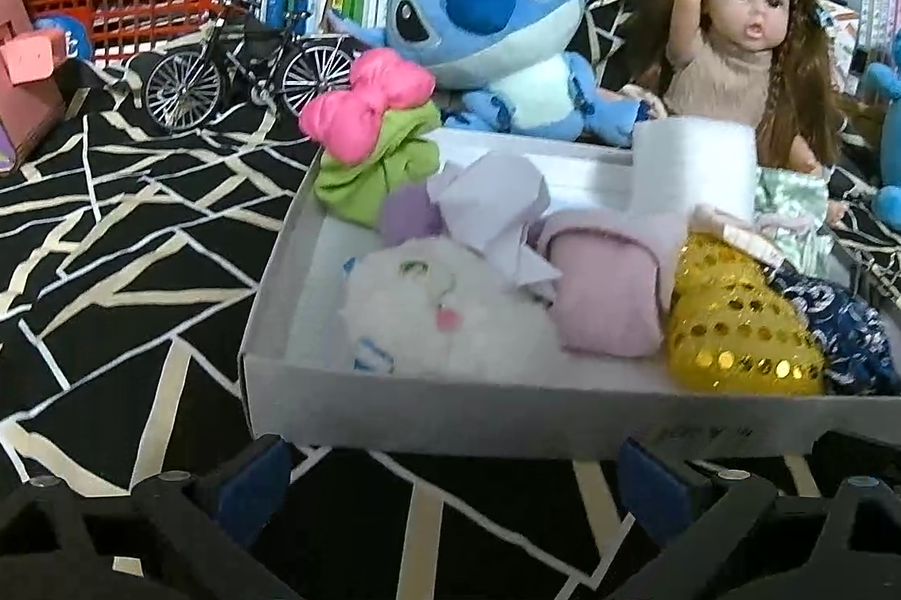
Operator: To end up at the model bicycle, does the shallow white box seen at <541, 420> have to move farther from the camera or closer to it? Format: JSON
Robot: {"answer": "farther"}
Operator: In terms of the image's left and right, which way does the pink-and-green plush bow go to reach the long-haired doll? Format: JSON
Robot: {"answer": "right"}
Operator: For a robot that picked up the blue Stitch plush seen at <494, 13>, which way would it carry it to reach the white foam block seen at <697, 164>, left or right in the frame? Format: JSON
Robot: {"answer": "right"}
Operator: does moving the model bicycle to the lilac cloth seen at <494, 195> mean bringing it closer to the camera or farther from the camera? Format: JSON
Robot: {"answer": "closer"}
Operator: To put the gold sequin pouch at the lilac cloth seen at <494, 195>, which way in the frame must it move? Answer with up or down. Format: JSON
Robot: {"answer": "up"}
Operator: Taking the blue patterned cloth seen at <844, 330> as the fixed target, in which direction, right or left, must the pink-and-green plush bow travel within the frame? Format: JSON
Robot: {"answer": "right"}
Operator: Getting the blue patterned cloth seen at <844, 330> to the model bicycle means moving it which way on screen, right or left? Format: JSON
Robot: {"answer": "left"}
